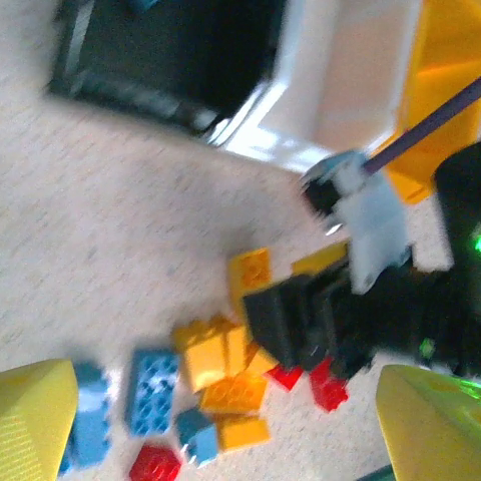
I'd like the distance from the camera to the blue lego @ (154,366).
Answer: approx. 0.292 m
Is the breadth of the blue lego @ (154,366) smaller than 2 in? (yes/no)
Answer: yes
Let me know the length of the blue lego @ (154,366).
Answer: approx. 0.065 m
